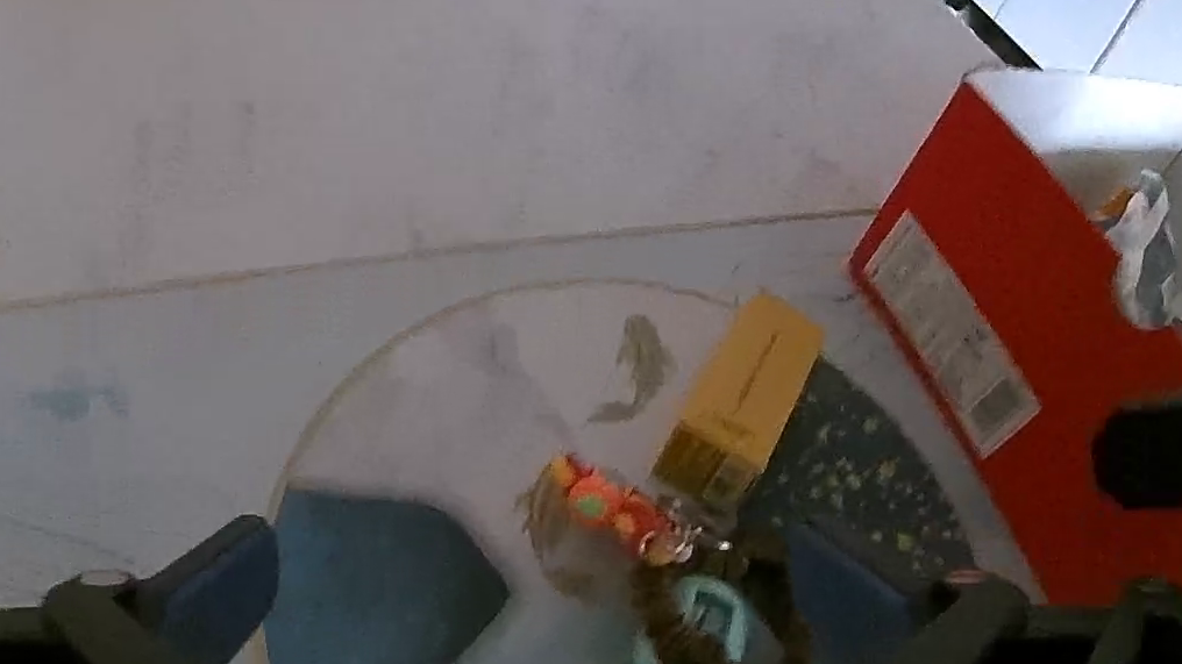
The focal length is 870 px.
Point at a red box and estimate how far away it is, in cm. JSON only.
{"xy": [988, 270], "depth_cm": 29.9}
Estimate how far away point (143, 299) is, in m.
0.274
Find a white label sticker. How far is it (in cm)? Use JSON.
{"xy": [910, 275], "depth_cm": 33.6}
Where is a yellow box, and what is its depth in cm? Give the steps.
Position in the image: (735, 412)
Edge pixels: (695, 380), (784, 424)
Apparent span = √((784 − 695)² + (424 − 380)²) = 99 px
True span ≈ 3.2 cm
Distance = focal length × true span / apparent span = 870 × 3.2 / 99 = 28.1 cm
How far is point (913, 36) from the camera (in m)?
0.542
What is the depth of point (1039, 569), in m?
0.287
